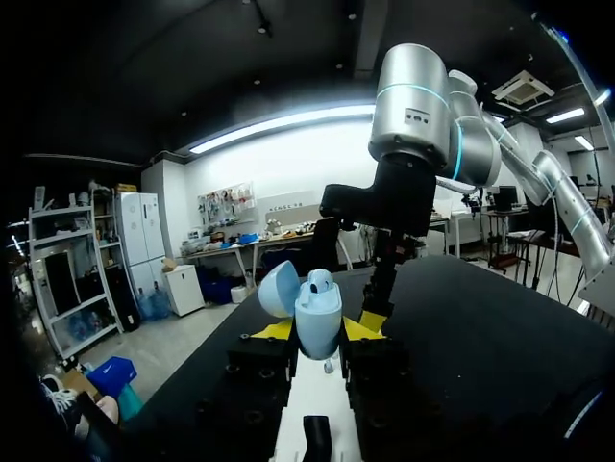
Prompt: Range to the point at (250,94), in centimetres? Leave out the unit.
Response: 244.5

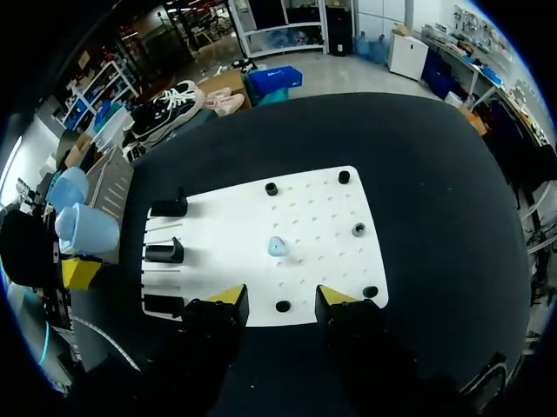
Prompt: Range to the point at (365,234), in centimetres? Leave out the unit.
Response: 16.8

